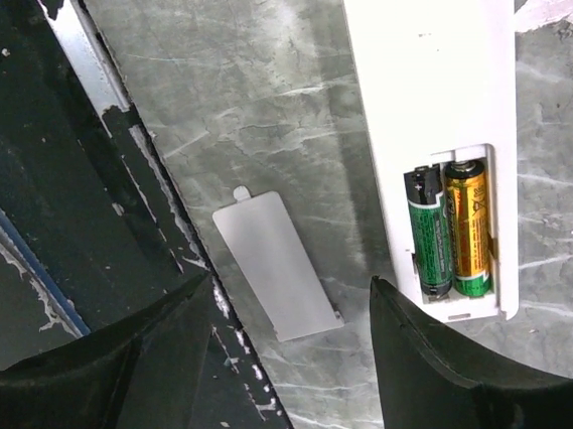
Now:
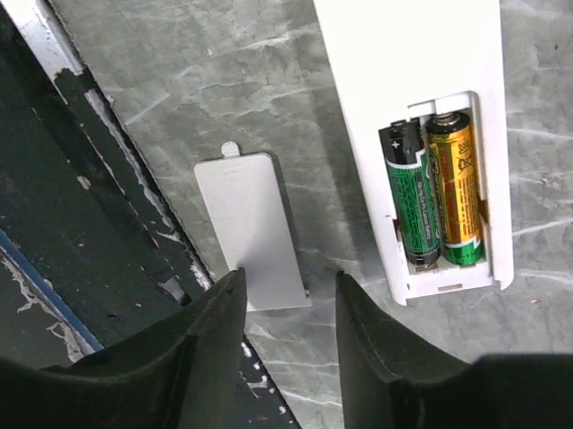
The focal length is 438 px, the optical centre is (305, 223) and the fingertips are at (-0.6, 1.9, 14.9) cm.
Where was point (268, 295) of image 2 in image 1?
[289, 321]
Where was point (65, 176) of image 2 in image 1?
[101, 203]
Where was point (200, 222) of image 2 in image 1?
[225, 249]
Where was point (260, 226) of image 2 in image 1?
[280, 255]
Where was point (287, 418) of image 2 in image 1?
out of view
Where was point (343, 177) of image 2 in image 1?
[363, 212]
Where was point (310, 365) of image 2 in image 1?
[318, 388]
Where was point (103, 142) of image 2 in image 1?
[141, 173]
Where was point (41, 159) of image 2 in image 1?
[80, 186]
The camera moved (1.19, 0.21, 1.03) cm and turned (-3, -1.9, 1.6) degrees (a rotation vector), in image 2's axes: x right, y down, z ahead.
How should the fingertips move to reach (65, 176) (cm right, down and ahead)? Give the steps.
Same point in image 1: (101, 203)
Lens distortion: small
Corrected for the turn = (101, 203) rotated by (3, 1.9, -1.6) degrees = (117, 186)
Disparity in x = 117 − 65 = 52 px
Pixels from centre = 117 − 305 = -188 px
Depth = (focal length × move right − pixels from centre × move ahead) / disparity = (438 × 1.19 − (-188) × 1.03) / 52 = (521.22 − (-193.64)) / 52 = 714.86 / 52 = 13.7 cm
Right of the camera = (x − centre x) × depth / focal length = (65 − 305) × 13.7 / 438 = -7.5 cm
Down from the camera = (y − centre y) × depth / focal length = (176 − 223) × 13.7 / 438 = -1.5 cm
From the fingertips = (right, down, depth) − fingertips = (-7.5, -1.5, 13.7) − (-0.6, 1.9, 14.9) = (-6.9, -3.4, -1.2) cm
Between the fingers? no
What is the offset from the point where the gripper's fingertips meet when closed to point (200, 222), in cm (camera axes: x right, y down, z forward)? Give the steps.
Same point in image 1: (225, 249)
Lens distortion: small
Corrected for the turn = (225, 249) rotated by (3, 1.9, -1.6) degrees = (240, 228)
Disparity in x = 240 − 200 = 40 px
Pixels from centre = 240 − 305 = -65 px
Depth = (focal length × move right − pixels from centre × move ahead) / disparity = (438 × 1.19 − (-65) × 1.03) / 40 = (521.22 − (-66.95)) / 40 = 588.17 / 40 = 14.7 cm
Right of the camera = (x − centre x) × depth / focal length = (200 − 305) × 14.7 / 438 = -3.5 cm
Down from the camera = (y − centre y) × depth / focal length = (222 − 223) × 14.7 / 438 = 0.0 cm
From the fingertips = (right, down, depth) − fingertips = (-3.5, 0.0, 14.7) − (-0.6, 1.9, 14.9) = (-2.9, -1.9, -0.2) cm
Between the fingers? maybe
